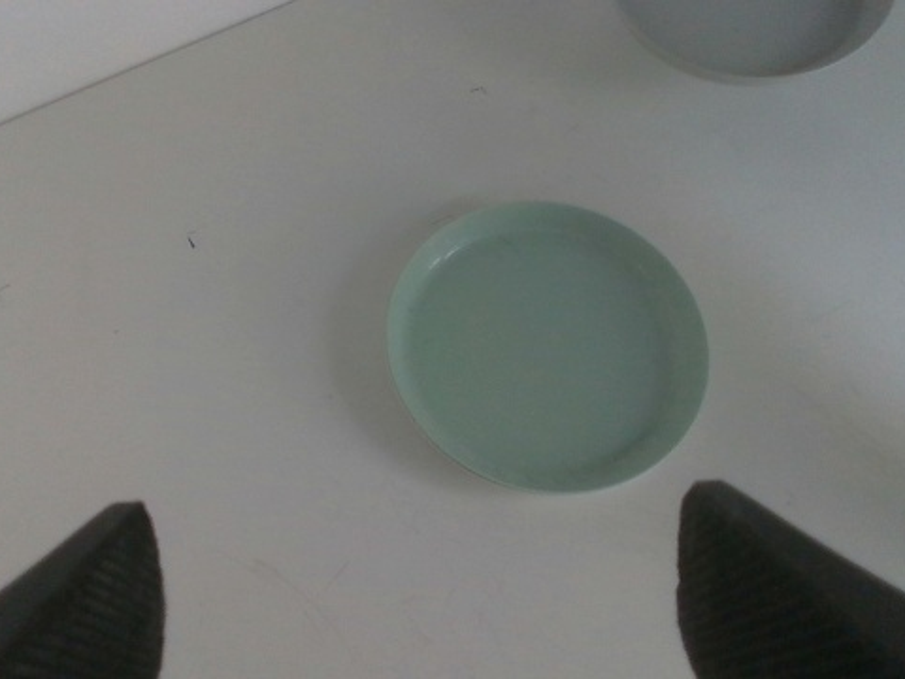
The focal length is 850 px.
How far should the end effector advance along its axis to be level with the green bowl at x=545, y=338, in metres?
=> 0.390 metres
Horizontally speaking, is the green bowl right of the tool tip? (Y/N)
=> Y
